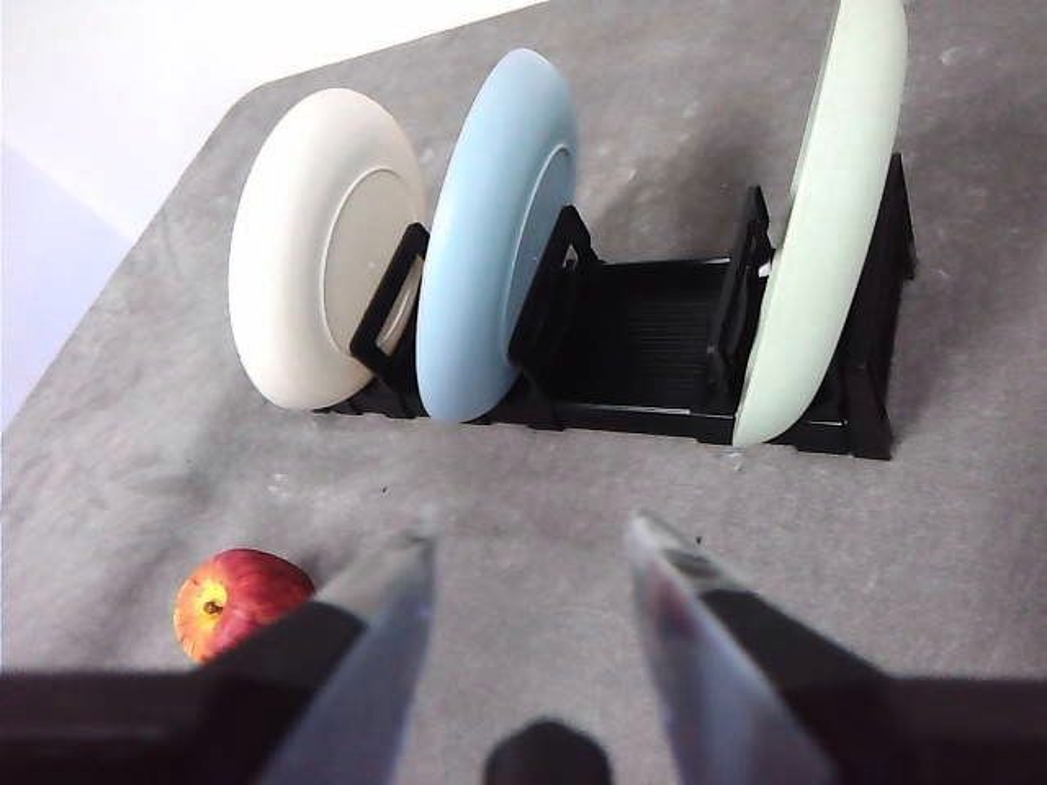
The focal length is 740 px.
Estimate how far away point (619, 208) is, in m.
0.525
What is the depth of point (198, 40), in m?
0.948
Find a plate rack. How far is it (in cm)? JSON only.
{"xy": [655, 350], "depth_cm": 43.6}
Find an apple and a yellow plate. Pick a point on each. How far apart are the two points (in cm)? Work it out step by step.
Apple: at (242, 604), depth ≈ 40.8 cm
Yellow plate: at (319, 246), depth ≈ 41.5 cm
Difference across the image ≈ 20.3 cm
Depth difference = 41.5 − 40.8 = 0.7 cm
Distance = √(difference across the image² + depth difference²) = √(20.3² + 0.7²) = 20.3 cm
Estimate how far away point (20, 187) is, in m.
1.323
